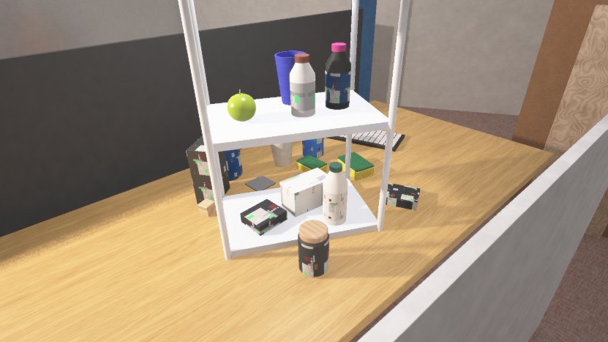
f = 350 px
In camera coordinates, the tile seen at 260,183 has a depth of 105.9 cm.
Seen from the camera, the sponge seen at 358,166 lies at a depth of 107.1 cm.
The picture puts the jar seen at 313,248 at a depth of 69.3 cm.
The distance from the camera to the box seen at 402,196 is 94.6 cm.
Of the point at 137,272 and the point at 240,163, the more distant from the viewpoint is the point at 240,163.
The z-distance from the camera to the point at 319,155 is 118.8 cm.
